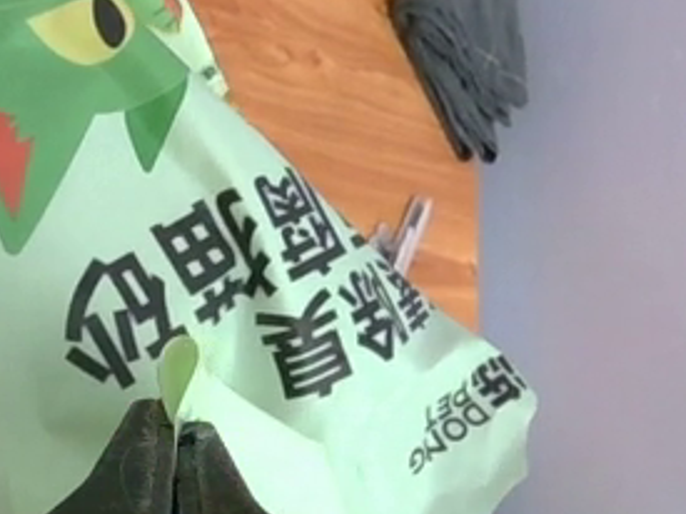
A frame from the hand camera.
Estimate how far from the lens point (467, 158) is. I need it in millimetres. Just the number.
772
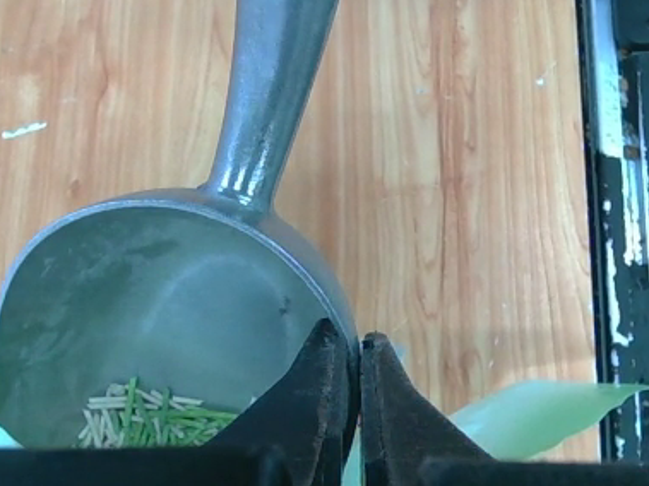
Estimate how far from the lens point (624, 478) is. I need it in millimetres. Just the number.
33
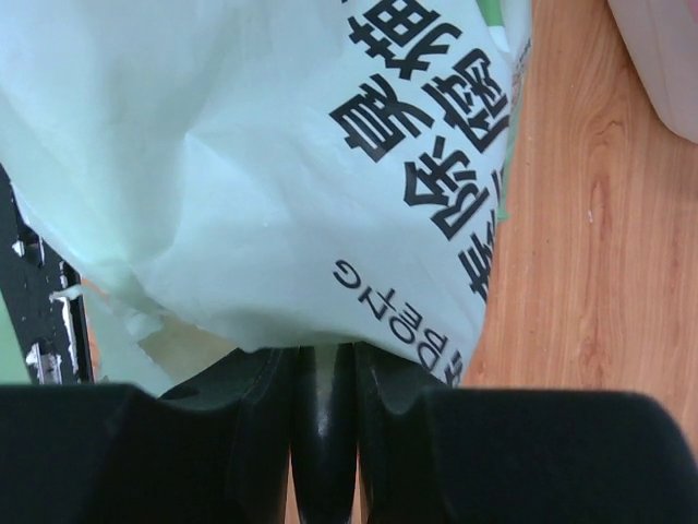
Estimate how far from the lens point (640, 109) is. I need it in millimetres. Just the number.
319
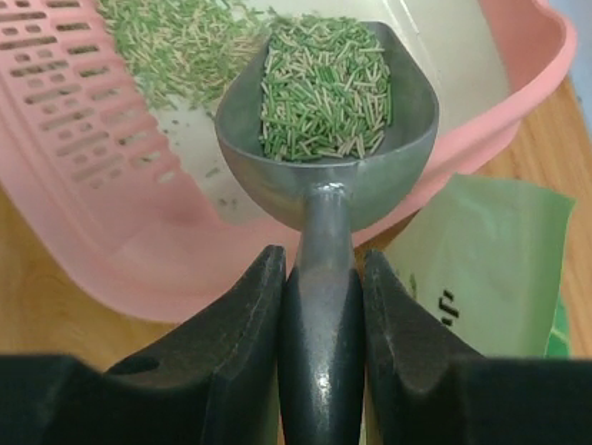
Estimate how far from the lens point (77, 432) is. I need it in millimetres. Just the number.
41
